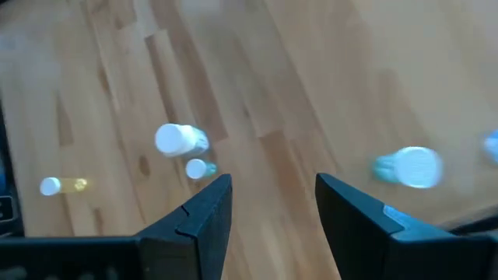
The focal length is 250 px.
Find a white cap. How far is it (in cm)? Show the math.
Location: (417, 160)
Opposite edges: (418, 147), (418, 187)
Size in the image = 187 - 147 = 40 px
Real size: about 2.6 cm
Depth = focal length * real size / size in the image = 250 * 2.6 / 40 = 16.2 cm
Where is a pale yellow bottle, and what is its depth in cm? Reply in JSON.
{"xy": [54, 186], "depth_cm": 37.4}
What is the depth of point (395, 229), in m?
0.061
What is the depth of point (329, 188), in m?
0.091
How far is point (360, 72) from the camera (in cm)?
23.5
